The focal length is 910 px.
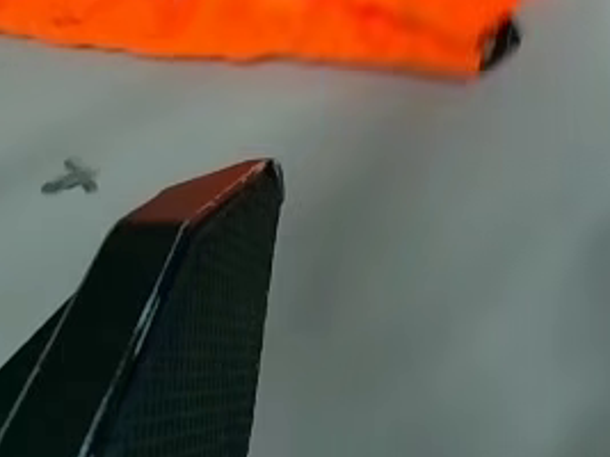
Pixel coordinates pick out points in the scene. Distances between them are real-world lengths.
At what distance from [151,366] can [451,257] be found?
0.092 metres

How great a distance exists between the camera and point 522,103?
0.567 ft

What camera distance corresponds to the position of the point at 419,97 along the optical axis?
172mm

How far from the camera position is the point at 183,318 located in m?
0.074

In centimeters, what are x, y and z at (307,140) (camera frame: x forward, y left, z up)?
(16.6, -0.1, 1.6)

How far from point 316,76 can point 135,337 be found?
0.367 feet

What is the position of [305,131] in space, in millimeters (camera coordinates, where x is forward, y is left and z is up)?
(167, 0, 18)

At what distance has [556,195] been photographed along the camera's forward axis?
162 millimetres

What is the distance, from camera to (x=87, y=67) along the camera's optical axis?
170 millimetres

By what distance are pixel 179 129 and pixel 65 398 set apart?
103 mm

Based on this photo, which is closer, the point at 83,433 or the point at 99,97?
the point at 83,433

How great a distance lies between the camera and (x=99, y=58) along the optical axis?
0.172m

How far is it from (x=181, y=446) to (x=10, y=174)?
0.315 feet

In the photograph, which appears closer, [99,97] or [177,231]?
[177,231]

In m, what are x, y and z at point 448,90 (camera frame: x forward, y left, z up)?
(0.174, -0.028, 0.027)

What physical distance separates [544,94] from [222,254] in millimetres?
109

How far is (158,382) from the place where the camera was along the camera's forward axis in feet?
0.231

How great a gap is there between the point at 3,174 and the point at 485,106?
0.283 feet

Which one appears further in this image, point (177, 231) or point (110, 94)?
point (110, 94)

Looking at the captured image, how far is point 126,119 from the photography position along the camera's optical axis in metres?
0.165

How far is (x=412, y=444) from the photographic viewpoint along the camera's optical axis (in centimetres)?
13.4
